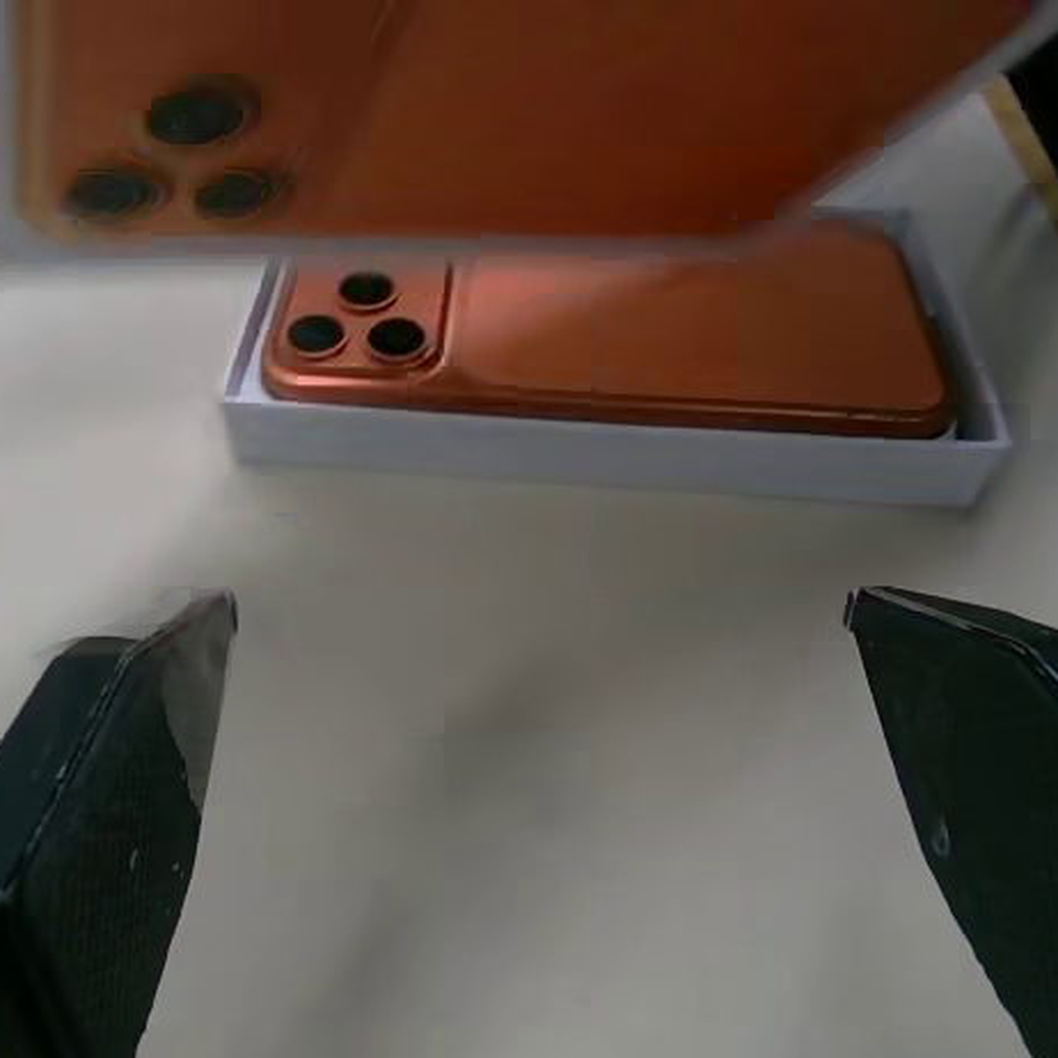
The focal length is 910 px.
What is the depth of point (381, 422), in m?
0.19
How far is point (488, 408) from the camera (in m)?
0.19
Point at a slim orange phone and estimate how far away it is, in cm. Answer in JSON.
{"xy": [514, 326], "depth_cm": 20.2}
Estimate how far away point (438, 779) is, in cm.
15.6
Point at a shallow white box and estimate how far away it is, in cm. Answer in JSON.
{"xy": [944, 470], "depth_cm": 18.7}
